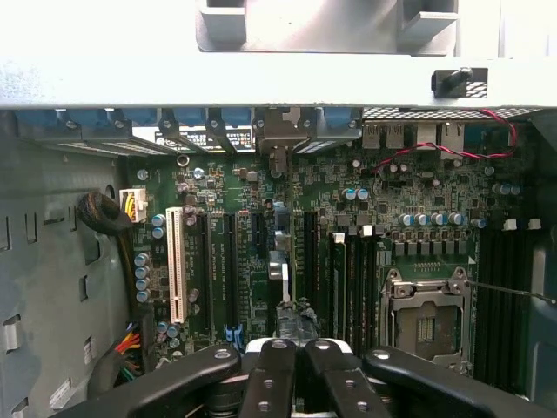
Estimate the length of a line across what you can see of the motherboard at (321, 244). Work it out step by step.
Actual span: about 27.5 cm
Endpoints: (134, 239), (480, 249)
Apparent span = sqrt((480 - 134)^2 + (249 - 239)^2) = 346 px
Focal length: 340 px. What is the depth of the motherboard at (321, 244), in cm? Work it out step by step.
Depth = focal length * actual span / apparent span = 340 * 27.5 / 346 = 27.0 cm
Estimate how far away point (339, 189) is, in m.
0.267
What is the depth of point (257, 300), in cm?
27.2
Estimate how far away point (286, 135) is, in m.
0.153
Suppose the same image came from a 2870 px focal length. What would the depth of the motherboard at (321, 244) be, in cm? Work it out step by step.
Depth = focal length * actual span / apparent span = 2870 * 27.5 / 346 = 228.1 cm
